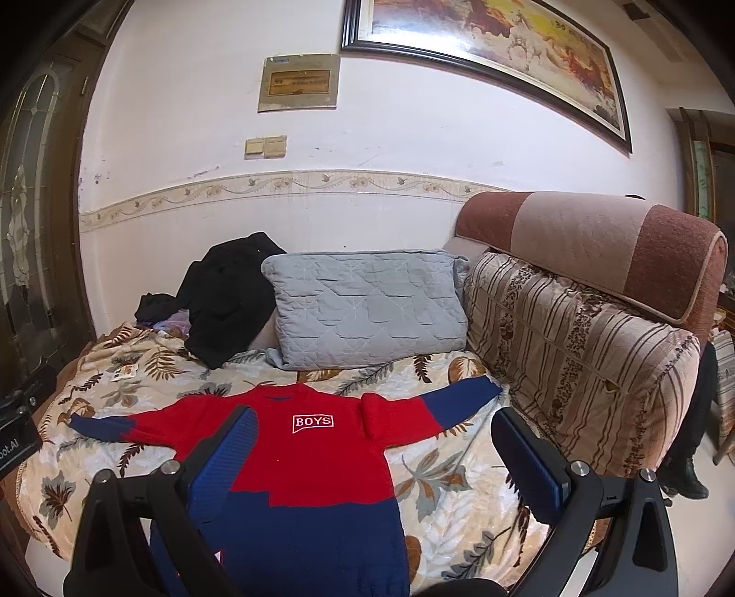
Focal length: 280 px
Prompt: Compared with the spot now at the image centre, does the striped cushion near 603,378 slip out of the picture earlier or later when the camera turns left?
[A] later
[B] earlier
Response: B

Prompt: Would turning the camera left swing it toward or away from the striped cushion near 603,378?
[A] toward
[B] away from
Response: B

